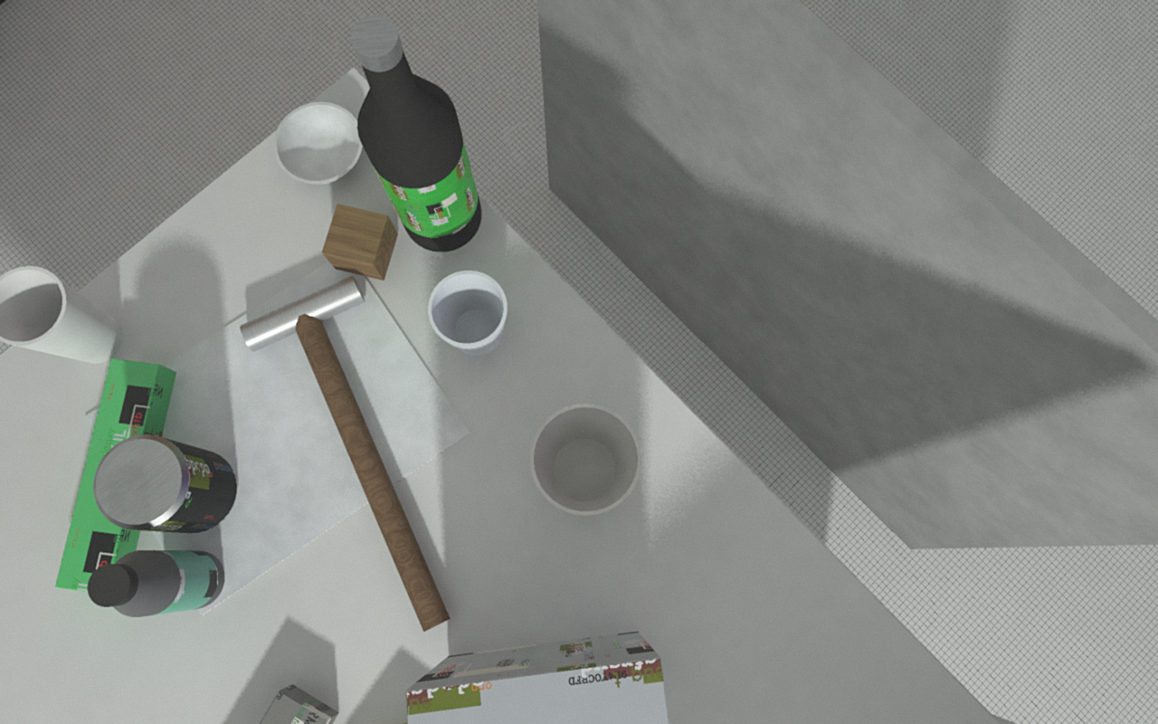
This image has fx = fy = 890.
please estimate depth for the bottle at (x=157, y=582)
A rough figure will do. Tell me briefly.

Close to 26 inches.

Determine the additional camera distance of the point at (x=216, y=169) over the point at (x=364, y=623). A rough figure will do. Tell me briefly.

Approximately 34 inches.

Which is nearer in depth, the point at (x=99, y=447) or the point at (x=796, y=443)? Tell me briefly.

The point at (x=99, y=447), it seems.

